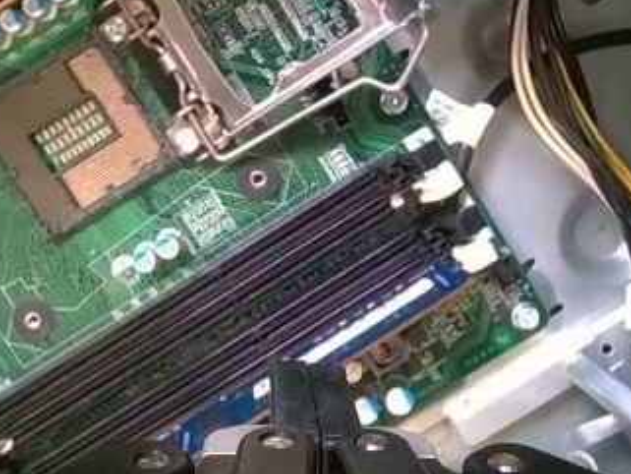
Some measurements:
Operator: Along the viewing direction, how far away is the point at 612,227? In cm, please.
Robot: 24 cm
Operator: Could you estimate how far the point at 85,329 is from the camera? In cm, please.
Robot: 22 cm
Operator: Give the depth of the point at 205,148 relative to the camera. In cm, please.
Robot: 21 cm
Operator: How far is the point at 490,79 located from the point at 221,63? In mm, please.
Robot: 79 mm
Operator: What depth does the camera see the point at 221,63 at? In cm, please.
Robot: 21 cm
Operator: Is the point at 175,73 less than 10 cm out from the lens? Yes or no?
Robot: no
